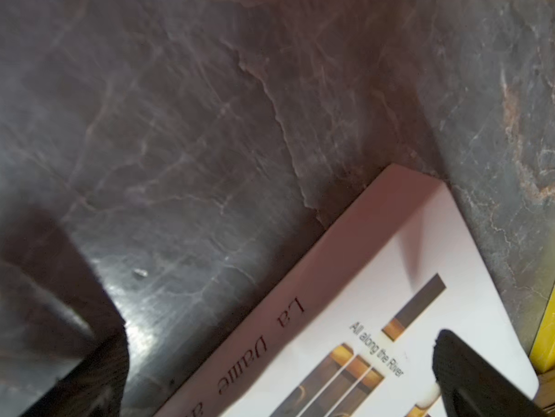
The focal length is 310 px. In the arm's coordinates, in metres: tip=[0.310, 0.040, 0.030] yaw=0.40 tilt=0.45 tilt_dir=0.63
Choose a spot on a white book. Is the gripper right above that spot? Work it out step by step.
White book: at (319, 376)
Spot straight below the gripper: (270, 337)
Offset right in the picture ≈ 0.016 m
Offset up in the picture ≈ -0.018 m
Picture right, in the arm's axes = (cos(yaw), sin(yaw)) = (cos(0.40), sin(0.40)) = (0.921, 0.389)
Picture up, in the arm's axes = (-sin(yaw), cos(yaw)) = (-0.389, 0.921)
Move = offset right × picture right + offset up × picture up = 0.016 × (0.921, 0.389) + (-0.018) × (-0.389, 0.921) = (0.022, -0.010) m
Target = tip + move = (0.310, 0.040) + (0.022, -0.010) = (0.332, 0.030) m
Length of the move = √(0.022² + (-0.010)²) = 0.024 m
Lined up (within 0.02 m)? 0.024 ≥ 0.02, so no
